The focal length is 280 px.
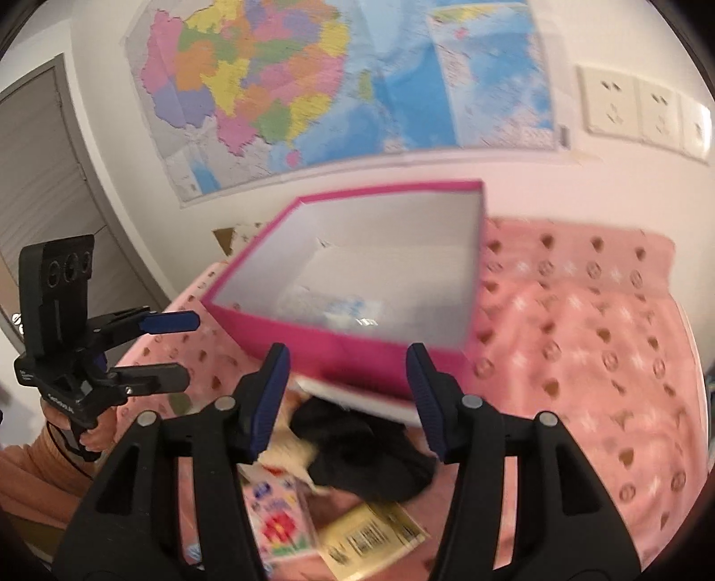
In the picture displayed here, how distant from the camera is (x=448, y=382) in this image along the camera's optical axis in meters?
0.086

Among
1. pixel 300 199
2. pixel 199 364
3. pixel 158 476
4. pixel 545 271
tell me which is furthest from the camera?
pixel 300 199

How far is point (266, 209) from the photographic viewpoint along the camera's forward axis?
0.556 meters

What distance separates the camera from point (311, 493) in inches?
7.31

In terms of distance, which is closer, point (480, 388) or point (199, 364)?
point (480, 388)

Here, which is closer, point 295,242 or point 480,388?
point 480,388

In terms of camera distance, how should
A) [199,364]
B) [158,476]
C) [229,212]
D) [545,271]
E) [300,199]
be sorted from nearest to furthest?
1. [158,476]
2. [545,271]
3. [199,364]
4. [300,199]
5. [229,212]

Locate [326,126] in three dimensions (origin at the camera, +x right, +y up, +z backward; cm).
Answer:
(-3.0, 23.1, -36.8)

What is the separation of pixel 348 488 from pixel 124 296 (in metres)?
1.538

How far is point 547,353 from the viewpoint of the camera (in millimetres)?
208

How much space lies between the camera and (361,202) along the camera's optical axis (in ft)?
1.278

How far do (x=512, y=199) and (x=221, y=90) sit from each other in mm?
534

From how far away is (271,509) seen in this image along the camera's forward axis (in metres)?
0.147

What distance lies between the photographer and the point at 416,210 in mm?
359

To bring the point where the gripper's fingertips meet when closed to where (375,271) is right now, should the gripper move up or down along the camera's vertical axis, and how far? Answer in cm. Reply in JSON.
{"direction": "up", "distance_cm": 5.0}

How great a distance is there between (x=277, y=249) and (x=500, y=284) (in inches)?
12.39

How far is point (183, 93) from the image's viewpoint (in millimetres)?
429

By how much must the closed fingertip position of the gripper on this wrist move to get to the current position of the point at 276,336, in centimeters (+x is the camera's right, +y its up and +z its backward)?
(-6.5, -1.4, -11.3)

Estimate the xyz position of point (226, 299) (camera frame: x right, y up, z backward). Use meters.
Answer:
(-0.153, -0.024, -0.328)

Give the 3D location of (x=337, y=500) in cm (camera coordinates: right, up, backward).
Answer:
(-0.8, -18.5, -17.7)

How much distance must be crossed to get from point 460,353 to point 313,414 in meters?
0.120

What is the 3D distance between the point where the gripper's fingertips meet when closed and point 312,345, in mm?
96

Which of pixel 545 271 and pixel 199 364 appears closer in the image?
pixel 545 271

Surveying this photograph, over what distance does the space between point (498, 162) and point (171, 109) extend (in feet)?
2.323

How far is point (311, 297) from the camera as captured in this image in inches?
14.59

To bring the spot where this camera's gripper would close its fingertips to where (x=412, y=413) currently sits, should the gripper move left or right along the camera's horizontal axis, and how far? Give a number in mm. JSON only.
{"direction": "right", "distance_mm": 42}
